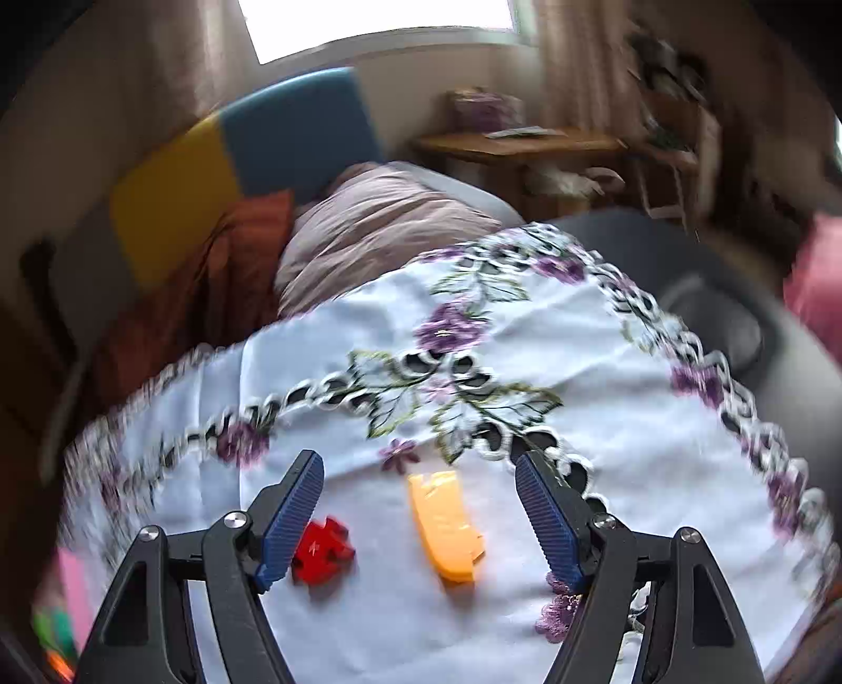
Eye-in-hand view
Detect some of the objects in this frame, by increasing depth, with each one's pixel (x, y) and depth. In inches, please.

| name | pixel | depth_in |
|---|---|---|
| orange plastic piece | [452, 546] | 5.9 |
| red plastic piece | [319, 554] | 6.6 |
| white embroidered tablecloth | [466, 359] | 10.3 |
| orange-brown cloth | [223, 293] | 18.9 |
| wooden side table | [505, 161] | 24.2 |

